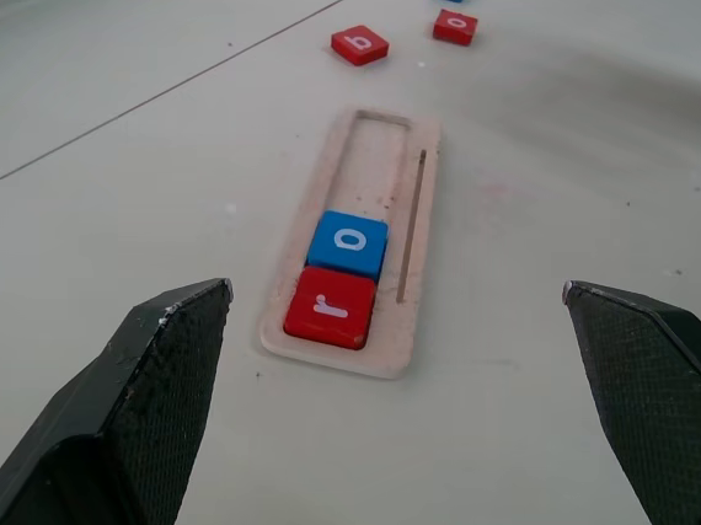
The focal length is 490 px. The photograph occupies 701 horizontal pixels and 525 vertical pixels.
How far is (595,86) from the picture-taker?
327mm

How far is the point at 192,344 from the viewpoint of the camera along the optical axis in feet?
0.265

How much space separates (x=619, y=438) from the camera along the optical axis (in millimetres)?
83

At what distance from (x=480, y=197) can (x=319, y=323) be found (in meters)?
0.110

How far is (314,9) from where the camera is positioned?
13.90 inches

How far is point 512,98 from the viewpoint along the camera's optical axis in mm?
305

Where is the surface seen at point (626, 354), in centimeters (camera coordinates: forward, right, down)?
(8.0, 4.6, 1.5)

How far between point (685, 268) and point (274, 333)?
194mm

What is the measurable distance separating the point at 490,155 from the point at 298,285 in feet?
0.453

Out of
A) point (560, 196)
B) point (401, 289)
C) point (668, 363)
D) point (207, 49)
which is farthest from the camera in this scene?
point (207, 49)

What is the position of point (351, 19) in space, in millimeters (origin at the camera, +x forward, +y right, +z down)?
(349, 0, -176)

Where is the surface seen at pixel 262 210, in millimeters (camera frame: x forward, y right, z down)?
(217, -39, -23)

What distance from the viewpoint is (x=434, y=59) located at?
1.072 feet

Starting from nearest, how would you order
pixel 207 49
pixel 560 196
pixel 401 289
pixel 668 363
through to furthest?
pixel 668 363 < pixel 401 289 < pixel 560 196 < pixel 207 49

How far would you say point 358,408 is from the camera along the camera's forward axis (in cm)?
16.6

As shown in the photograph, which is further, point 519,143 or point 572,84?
point 572,84

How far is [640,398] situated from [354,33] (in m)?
0.305

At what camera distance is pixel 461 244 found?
0.220 m

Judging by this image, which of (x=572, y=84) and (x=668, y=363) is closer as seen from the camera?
(x=668, y=363)

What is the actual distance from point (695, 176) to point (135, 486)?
321mm

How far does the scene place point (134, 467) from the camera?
62 mm
